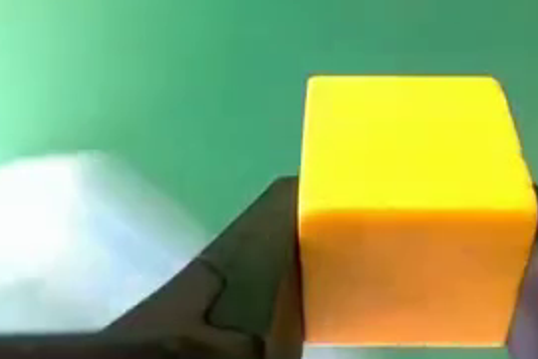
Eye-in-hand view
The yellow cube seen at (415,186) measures 3.0 centimetres across.
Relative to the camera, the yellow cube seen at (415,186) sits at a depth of 8.3 centimetres.
